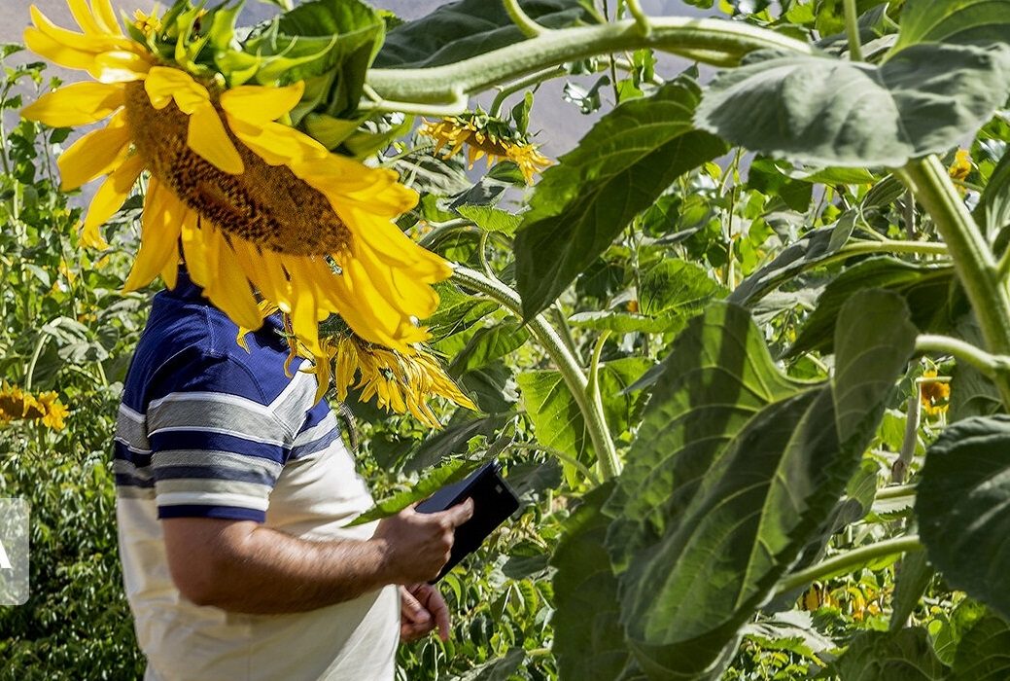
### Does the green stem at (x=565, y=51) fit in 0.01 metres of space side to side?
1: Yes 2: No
2

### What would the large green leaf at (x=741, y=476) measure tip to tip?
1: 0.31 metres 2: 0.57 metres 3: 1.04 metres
1

